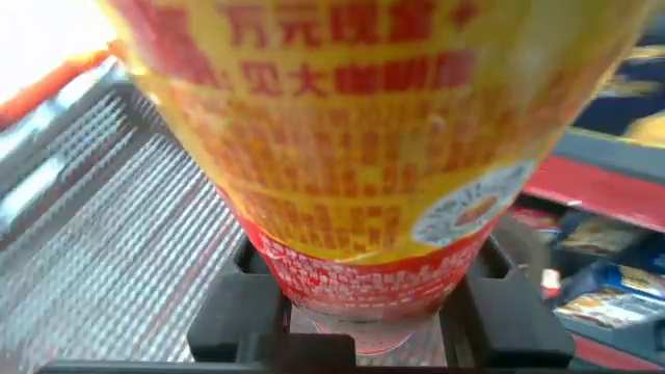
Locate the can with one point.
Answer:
(365, 166)

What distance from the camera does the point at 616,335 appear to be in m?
0.637

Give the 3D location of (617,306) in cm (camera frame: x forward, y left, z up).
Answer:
(57.5, -48.4, -19.8)

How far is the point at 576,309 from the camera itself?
2.023ft

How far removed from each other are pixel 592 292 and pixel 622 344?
17.4cm

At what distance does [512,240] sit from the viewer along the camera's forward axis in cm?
34.3

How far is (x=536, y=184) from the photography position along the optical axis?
0.346 meters

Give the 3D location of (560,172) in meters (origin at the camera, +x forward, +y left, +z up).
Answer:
(0.334, -0.224, 0.018)

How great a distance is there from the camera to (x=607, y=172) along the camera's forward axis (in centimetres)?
32.5

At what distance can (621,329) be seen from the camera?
0.638 meters

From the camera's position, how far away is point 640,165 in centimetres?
32.3

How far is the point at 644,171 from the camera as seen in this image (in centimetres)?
32.1
